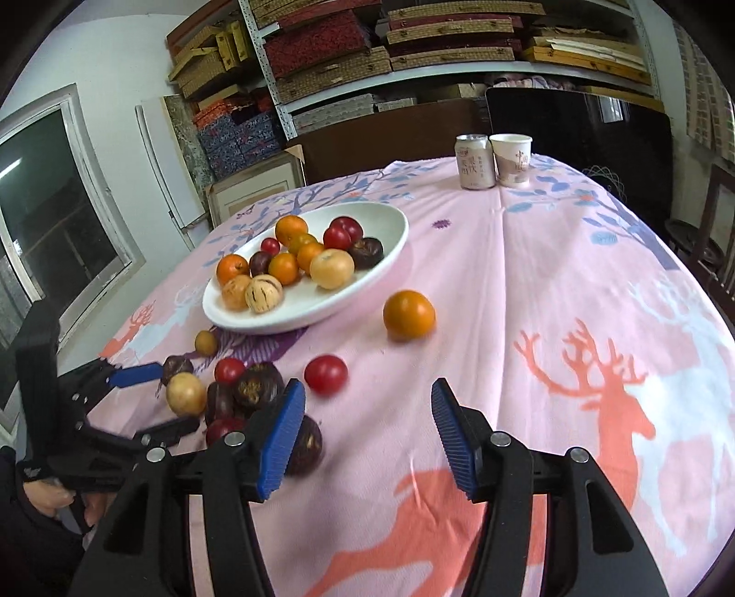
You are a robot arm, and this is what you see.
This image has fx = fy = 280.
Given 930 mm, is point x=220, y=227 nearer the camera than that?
Yes
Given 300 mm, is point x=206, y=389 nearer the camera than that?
Yes
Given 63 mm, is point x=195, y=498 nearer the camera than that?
No
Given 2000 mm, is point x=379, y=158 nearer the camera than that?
Yes
